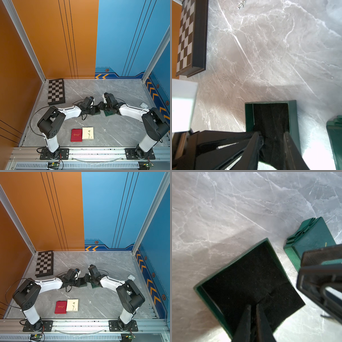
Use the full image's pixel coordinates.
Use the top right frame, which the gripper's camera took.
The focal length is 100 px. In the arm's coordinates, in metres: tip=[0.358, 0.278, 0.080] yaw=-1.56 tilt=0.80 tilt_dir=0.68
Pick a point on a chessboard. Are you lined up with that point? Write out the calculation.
Chessboard: pixel (198, 37)
Where the gripper would land if lowered straight down: (287, 127)
Gap right in the picture ≈ -0.317 m
Gap up in the picture ≈ 0.221 m
Picture right, in the arm's axes = (cos(yaw), sin(yaw)) = (cos(-1.56), sin(-1.56)) = (0.011, -1.000)
Picture up, in the arm's axes = (-sin(yaw), cos(yaw)) = (1.000, 0.011)
Move = gap right · picture right + gap up · picture up = -0.317 · (0.011, -1.000) + 0.221 · (1.000, 0.011) = (0.218, 0.319) m
Goal = tip + move = (0.358, 0.278) + (0.218, 0.319) = (0.576, 0.597) m
Length of the move = √(0.218² + 0.319²) = 0.386 m
Lined up (within 0.02 m)? 0.386 ≥ 0.02, so no
